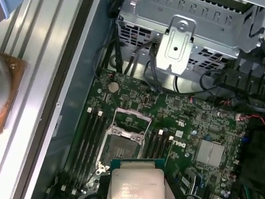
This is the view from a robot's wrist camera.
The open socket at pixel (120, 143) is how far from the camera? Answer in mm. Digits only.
355
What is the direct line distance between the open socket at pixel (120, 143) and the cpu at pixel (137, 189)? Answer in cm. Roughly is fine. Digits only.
21
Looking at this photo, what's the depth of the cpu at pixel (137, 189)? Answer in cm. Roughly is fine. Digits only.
15
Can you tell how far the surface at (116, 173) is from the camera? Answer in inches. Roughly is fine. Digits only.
6
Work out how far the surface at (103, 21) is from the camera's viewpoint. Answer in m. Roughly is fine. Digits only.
0.31
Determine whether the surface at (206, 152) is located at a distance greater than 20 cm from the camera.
yes
